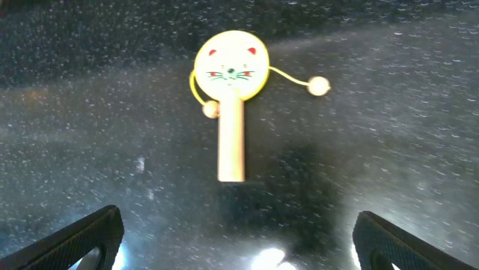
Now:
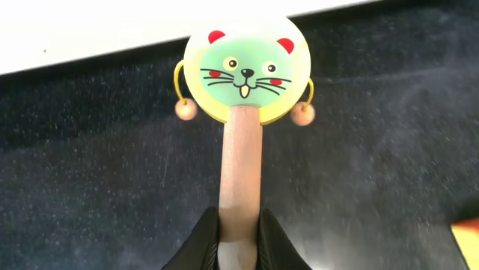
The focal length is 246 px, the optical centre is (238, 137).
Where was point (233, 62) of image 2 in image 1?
moved
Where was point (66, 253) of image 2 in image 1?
[404, 183]
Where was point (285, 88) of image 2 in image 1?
moved
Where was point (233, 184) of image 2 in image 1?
moved
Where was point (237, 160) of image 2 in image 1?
moved
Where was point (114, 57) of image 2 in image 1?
out of view
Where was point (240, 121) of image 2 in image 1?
moved
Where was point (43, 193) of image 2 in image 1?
[351, 91]
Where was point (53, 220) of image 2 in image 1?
[374, 133]
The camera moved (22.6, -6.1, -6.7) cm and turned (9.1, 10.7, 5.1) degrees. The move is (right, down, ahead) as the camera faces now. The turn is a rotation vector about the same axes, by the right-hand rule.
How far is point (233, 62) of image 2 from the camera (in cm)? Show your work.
Same point in image 1: it moved, so can't triangulate
Depth ≈ 9.5 cm
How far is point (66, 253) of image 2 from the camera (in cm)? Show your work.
Same point in image 1: (404, 183)
Lens distortion: small
Corrected for the turn = (404, 183) rotated by (-9.1, -10.7, -5.1) degrees = (353, 206)
Disparity in x = 353 − 66 = 287 px
Pixels from centre = 353 − 238 = 115 px
Depth = (focal length × move right − pixels from centre × move ahead) ÷ disparity = (246 × 22.6 − 115 × (-6.7)) ÷ 287 = (5559.6 − (-770.5)) ÷ 287 = 6330.1 ÷ 287 = 22.1 cm
